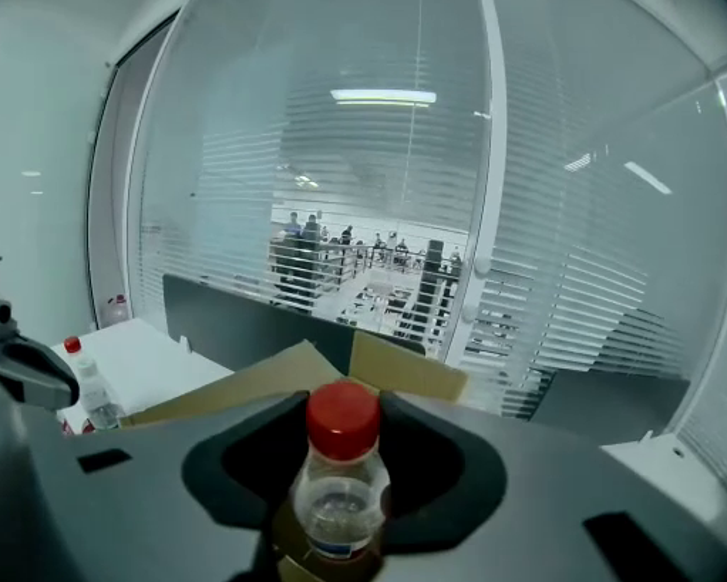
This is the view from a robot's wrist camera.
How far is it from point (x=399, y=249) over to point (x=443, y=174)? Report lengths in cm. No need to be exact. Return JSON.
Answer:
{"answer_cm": 18}
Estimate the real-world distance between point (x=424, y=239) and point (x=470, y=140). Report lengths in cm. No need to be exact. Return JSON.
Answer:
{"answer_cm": 23}
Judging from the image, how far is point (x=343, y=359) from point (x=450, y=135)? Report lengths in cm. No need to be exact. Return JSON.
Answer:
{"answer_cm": 53}
